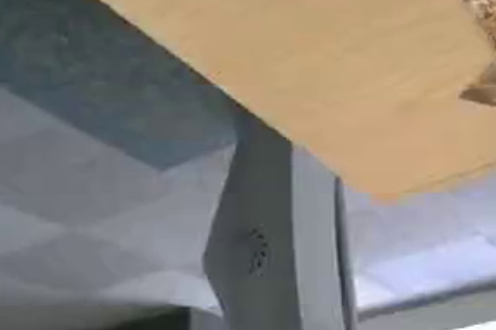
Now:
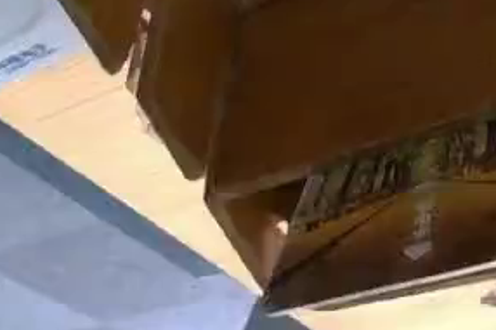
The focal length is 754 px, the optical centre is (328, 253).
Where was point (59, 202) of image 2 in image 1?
[12, 104]
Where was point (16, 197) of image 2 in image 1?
out of view
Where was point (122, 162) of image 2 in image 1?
out of view
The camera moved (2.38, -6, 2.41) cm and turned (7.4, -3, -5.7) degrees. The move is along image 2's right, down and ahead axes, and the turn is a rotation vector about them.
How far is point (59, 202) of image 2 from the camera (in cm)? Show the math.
In image 1: (12, 104)
Lens distortion: small
Corrected for the turn = (12, 104) rotated by (-7.4, 3, 5.7) degrees = (74, 178)
Disparity in y = 178 − 202 = -24 px
Pixels from centre = 178 − 253 = -75 px
Depth = (focal length × move down − pixels from centre × move ahead) / disparity = (754 × (-6) − (-75) × 2.41) / (-24) = (-4524 − (-180.75)) / (-24) = -4343.25 / (-24) = 181.0 cm
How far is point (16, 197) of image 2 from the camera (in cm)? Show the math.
In image 1: out of view, so can't triangulate
Estimated depth ≈ 178.0 cm
